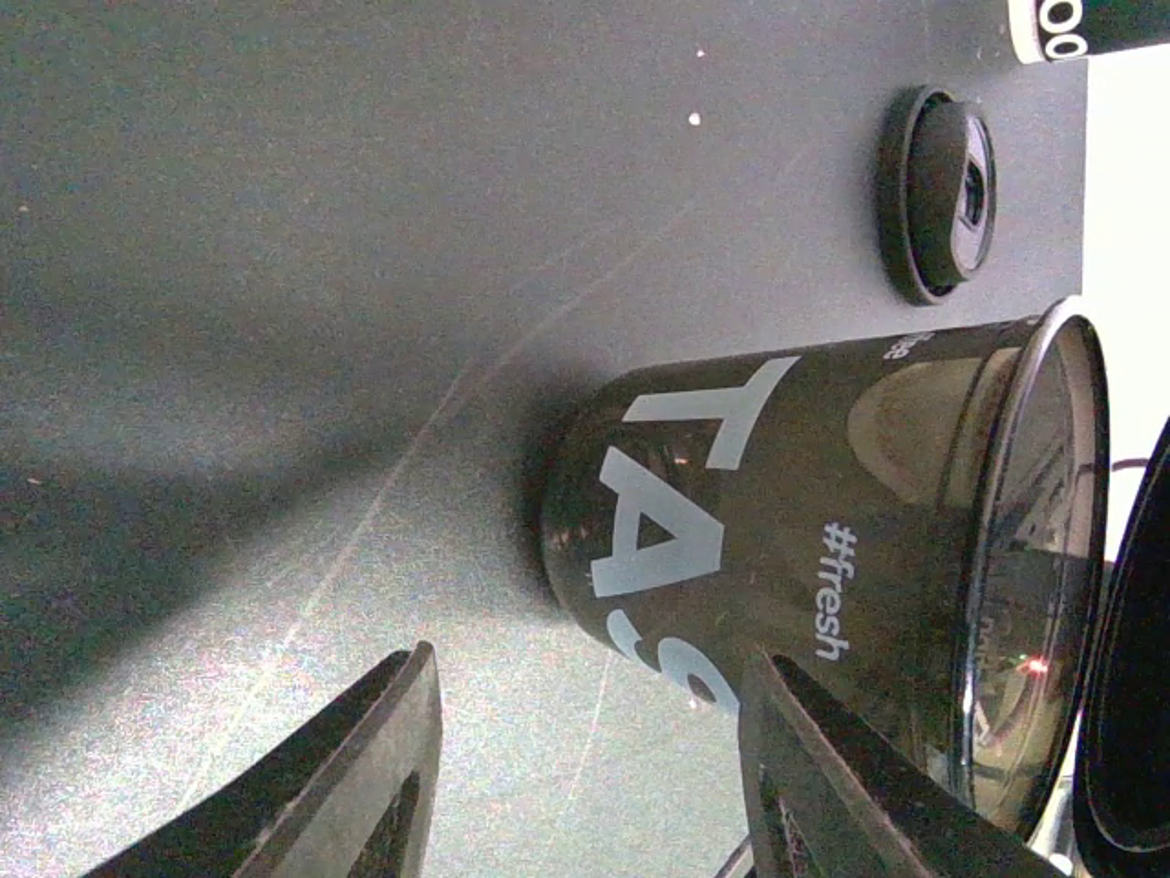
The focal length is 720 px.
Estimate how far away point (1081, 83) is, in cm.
50.2
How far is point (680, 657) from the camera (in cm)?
12.4
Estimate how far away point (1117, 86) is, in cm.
54.9
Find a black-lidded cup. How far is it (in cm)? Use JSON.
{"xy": [874, 511], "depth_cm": 9.3}
